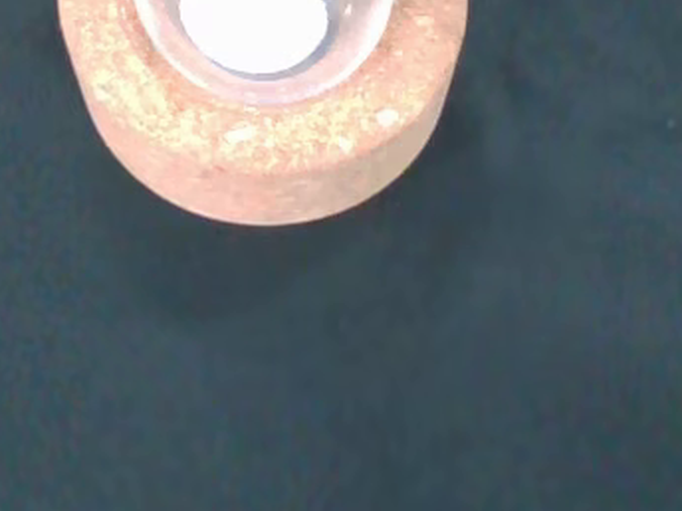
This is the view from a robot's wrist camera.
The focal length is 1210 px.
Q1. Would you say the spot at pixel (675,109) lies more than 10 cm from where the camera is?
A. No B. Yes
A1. B

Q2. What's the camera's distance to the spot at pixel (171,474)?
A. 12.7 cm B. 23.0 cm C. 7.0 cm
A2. B

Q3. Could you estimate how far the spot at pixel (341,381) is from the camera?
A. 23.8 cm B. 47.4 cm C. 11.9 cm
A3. A

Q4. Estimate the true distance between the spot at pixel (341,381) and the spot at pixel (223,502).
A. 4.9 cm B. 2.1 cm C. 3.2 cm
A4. C

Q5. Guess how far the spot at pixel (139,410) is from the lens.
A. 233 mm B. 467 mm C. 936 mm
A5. A

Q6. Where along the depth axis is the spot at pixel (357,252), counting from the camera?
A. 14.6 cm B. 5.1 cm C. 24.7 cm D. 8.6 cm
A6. C

